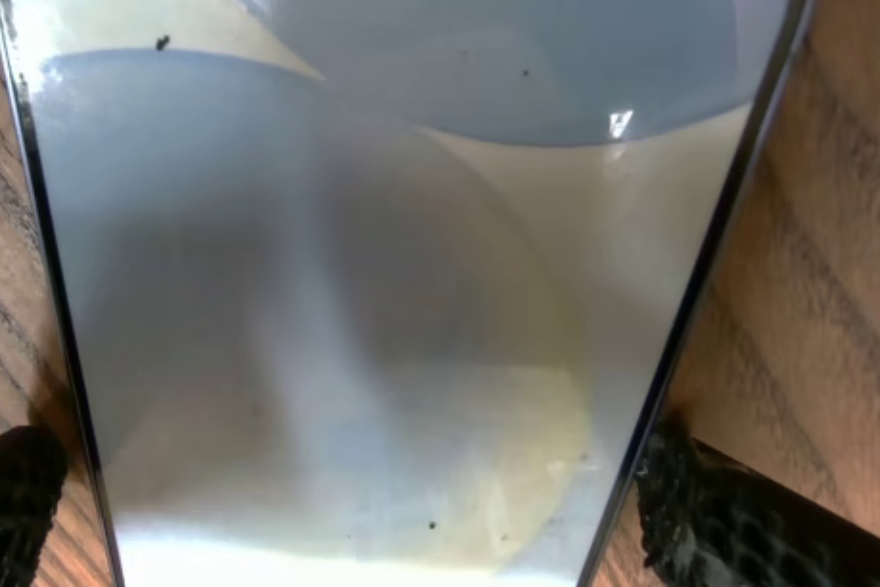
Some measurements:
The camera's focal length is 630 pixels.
What is the up/down distance the TCP must travel in the tool frame to align with the phone seen at (392, 110)? Up: 5.5 centimetres.
how much left or right till im lined up with the phone seen at (392, 110) Right: 0.5 centimetres.
